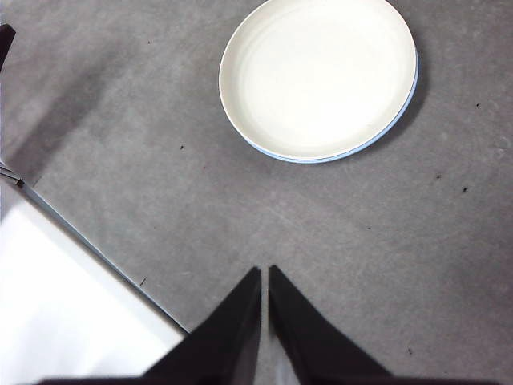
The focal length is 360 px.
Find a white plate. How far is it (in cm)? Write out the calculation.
Pixel: (317, 76)
Opposite edges: (218, 81), (416, 81)
Span in the image = 416 - 218 = 198 px
Physical span ~ 20.4 cm
Depth = focal length * physical span / span in the image = 360 * 20.4 / 198 = 37.1 cm
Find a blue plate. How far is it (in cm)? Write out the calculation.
Pixel: (405, 105)
Opposite edges: (218, 82), (417, 82)
Span in the image = 417 - 218 = 199 px
Physical span ~ 20.5 cm
Depth = focal length * physical span / span in the image = 360 * 20.5 / 199 = 37.1 cm
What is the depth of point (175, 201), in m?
0.407
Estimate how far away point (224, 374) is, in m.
0.067
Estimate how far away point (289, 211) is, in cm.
36.5
